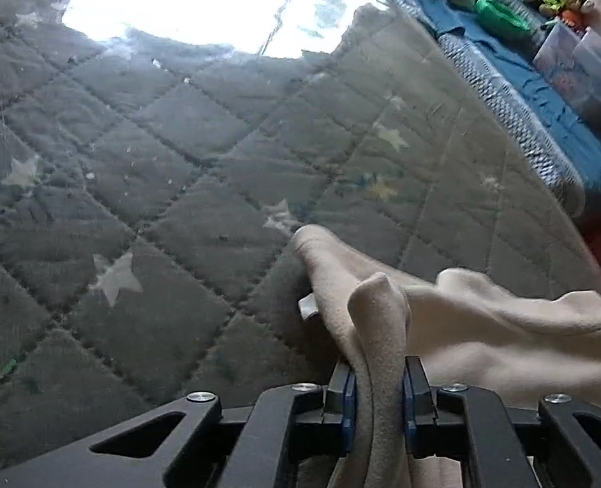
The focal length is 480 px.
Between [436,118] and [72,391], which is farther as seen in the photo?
[436,118]

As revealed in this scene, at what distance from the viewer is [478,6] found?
1791mm

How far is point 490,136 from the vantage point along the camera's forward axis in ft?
1.300

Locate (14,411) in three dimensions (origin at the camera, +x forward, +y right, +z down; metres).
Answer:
(0.135, -0.101, 0.055)

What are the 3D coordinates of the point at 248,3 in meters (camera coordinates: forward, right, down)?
(0.375, -0.052, -0.208)

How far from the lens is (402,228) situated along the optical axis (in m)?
0.269

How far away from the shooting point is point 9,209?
179 millimetres

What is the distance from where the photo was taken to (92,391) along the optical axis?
152mm

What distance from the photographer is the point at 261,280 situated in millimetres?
209

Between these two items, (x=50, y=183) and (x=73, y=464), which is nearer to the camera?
(x=73, y=464)

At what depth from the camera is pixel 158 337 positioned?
0.573 feet

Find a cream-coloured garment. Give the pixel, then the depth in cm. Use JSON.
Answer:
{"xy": [536, 333], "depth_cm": 19.1}

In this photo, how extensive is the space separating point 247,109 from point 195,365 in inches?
6.55

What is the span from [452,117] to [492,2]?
74.79 inches

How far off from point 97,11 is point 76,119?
122 millimetres

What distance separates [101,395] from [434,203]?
22.7cm

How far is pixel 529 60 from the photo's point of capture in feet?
5.787

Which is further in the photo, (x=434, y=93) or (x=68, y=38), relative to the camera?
(x=434, y=93)
